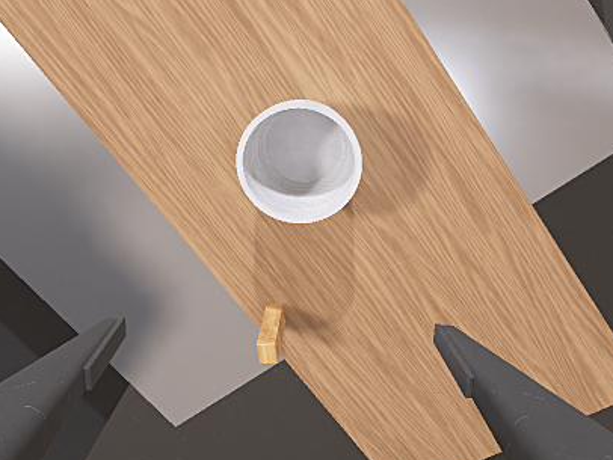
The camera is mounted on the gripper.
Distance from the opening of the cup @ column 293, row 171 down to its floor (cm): 5.8
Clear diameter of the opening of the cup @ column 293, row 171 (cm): 7.6
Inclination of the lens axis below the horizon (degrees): 66
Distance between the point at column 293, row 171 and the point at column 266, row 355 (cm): 14.8
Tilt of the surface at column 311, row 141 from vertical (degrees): 90
